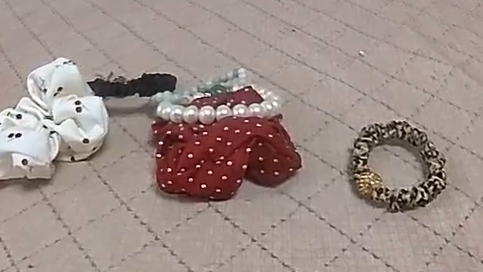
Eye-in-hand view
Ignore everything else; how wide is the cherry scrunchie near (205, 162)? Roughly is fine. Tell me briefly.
I'd say 4 cm.
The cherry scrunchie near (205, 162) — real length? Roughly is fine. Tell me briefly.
Estimated 7 cm.
